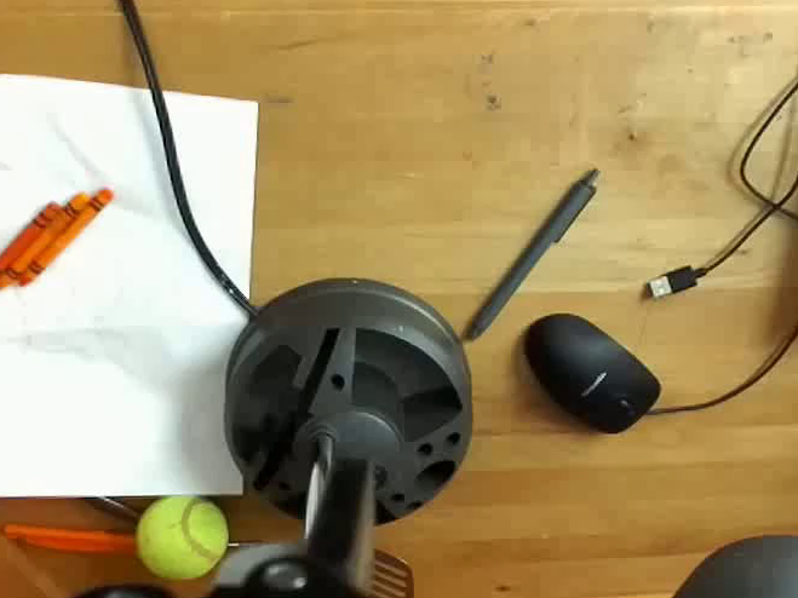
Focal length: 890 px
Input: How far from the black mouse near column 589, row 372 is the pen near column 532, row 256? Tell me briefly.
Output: Approximately 8.9 cm.
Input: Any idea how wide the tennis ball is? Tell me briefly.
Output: Looks like 6.4 cm.
